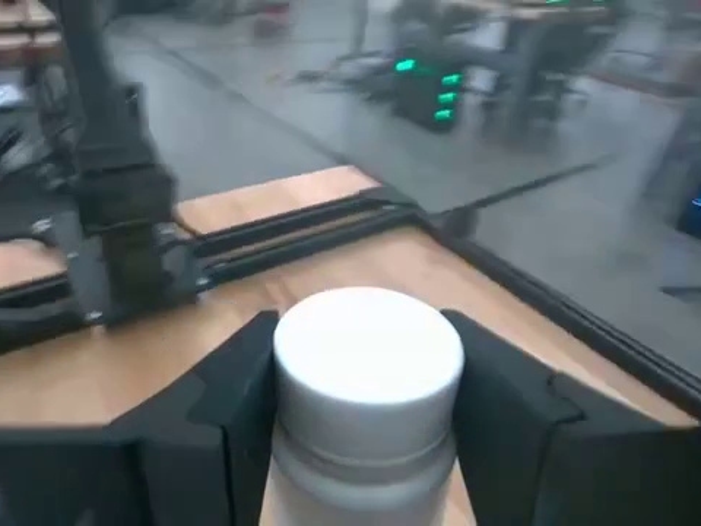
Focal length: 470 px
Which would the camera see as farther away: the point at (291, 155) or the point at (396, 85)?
The point at (396, 85)
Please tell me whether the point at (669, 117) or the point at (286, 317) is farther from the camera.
The point at (669, 117)
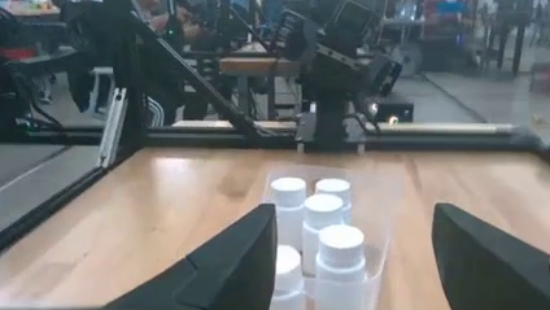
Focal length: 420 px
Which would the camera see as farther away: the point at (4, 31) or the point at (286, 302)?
The point at (4, 31)
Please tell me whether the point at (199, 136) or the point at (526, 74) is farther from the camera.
The point at (526, 74)
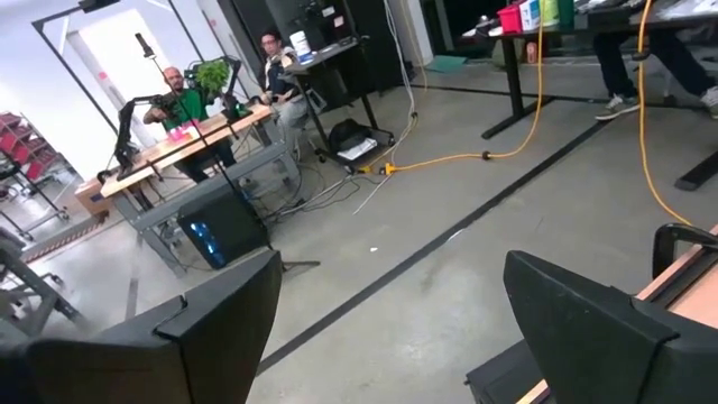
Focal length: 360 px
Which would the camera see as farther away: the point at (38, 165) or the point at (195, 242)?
The point at (38, 165)
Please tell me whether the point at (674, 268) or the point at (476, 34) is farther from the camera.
The point at (476, 34)
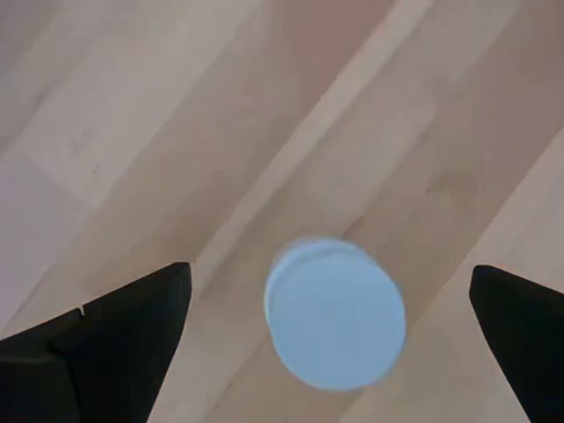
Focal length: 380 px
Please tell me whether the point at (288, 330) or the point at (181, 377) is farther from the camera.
The point at (181, 377)
